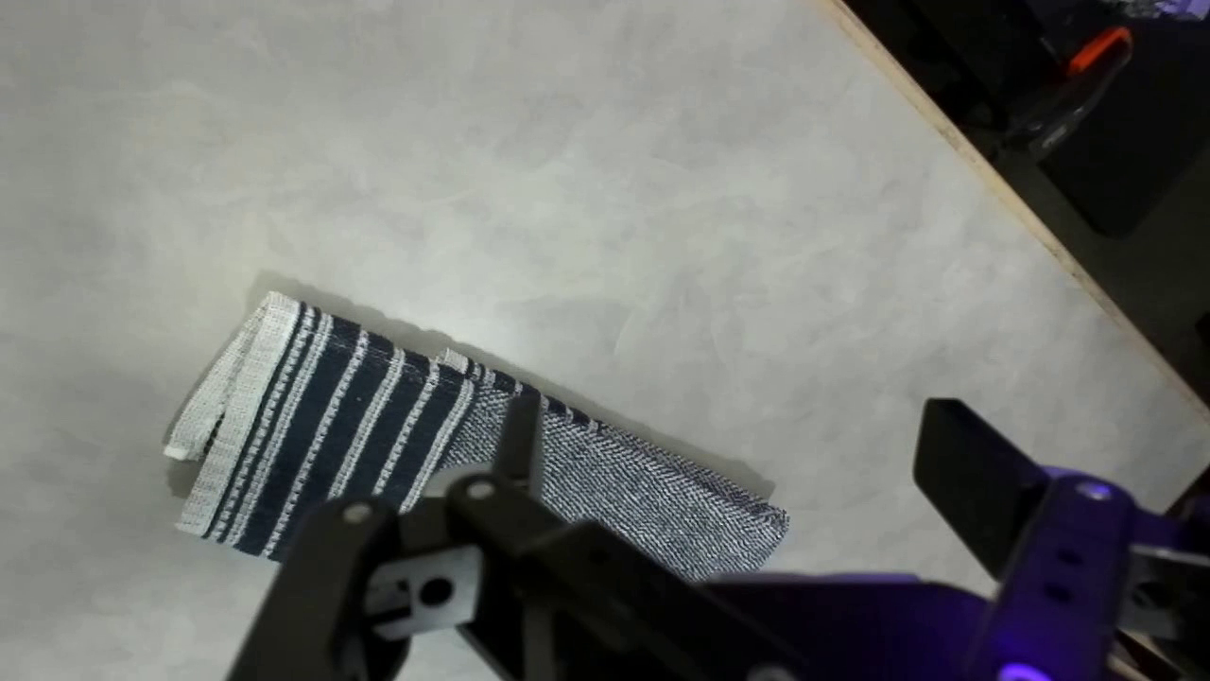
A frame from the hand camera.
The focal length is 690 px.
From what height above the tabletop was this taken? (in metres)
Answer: The lens's height over the tabletop is 0.34 m.
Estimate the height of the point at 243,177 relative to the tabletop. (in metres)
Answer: Relative to the tabletop, the height of the point at 243,177 is 0.00 m.
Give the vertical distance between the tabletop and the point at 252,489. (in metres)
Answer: Measured up from the tabletop, the point at 252,489 is at 0.02 m.
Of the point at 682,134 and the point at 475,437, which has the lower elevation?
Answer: The one that's lower is the point at 682,134.
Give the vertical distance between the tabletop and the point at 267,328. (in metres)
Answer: Measured up from the tabletop, the point at 267,328 is at 0.02 m.
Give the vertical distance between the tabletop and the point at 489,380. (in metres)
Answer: Relative to the tabletop, the height of the point at 489,380 is 0.02 m.
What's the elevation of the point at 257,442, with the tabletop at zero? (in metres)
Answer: Measured up from the tabletop, the point at 257,442 is at 0.02 m.
